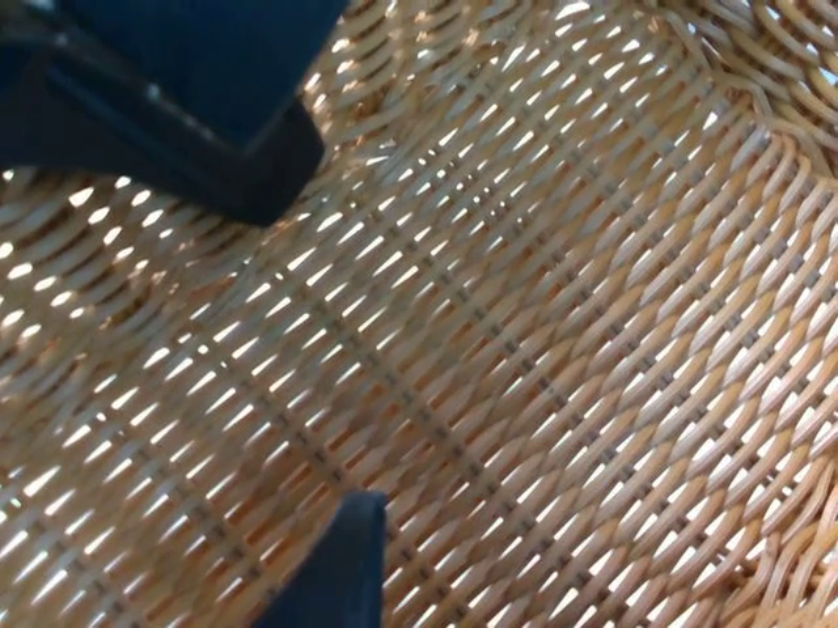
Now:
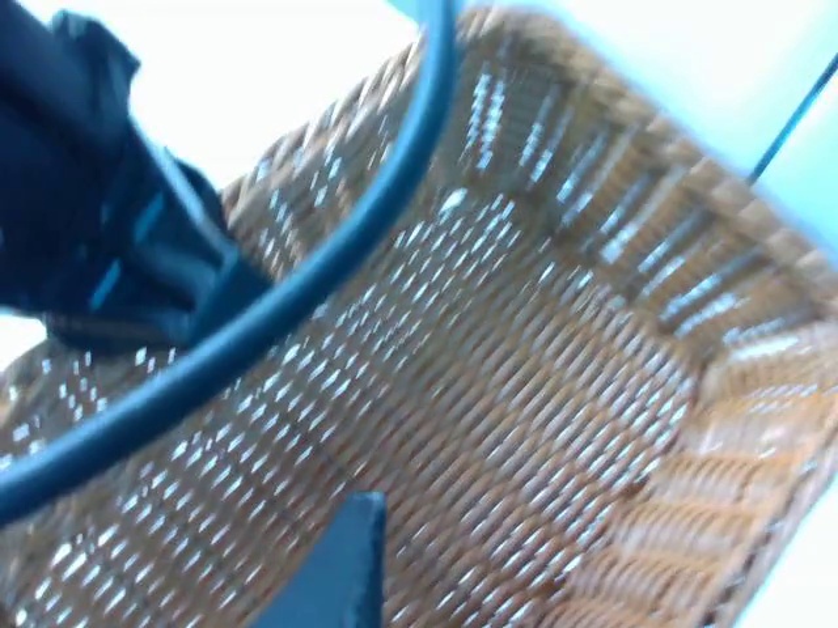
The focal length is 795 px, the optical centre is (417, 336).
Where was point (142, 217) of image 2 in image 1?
moved
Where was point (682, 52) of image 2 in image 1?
out of view
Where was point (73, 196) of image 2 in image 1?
moved
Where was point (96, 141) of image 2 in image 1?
moved
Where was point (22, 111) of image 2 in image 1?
moved
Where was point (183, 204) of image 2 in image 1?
moved
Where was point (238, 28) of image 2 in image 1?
out of view
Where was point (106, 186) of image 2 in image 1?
moved
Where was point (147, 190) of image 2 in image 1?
moved
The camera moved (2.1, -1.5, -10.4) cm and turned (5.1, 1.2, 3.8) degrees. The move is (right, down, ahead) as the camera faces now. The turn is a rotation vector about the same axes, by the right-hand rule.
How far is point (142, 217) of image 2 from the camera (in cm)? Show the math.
In image 1: it moved, so can't triangulate
Depth ≈ 20.1 cm
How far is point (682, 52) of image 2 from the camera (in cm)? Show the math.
In image 1: out of view, so can't triangulate
Depth ≈ 50.8 cm
